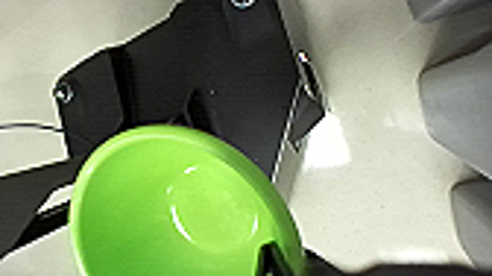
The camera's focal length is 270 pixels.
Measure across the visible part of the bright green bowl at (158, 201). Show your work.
Actual size ≈ 11.2 cm
Edges: (71, 201), (282, 201)
Size in pixels = 282 - 71 = 211 px
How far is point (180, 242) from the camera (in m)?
0.172
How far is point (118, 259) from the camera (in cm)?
15.4
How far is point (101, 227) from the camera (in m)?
0.150
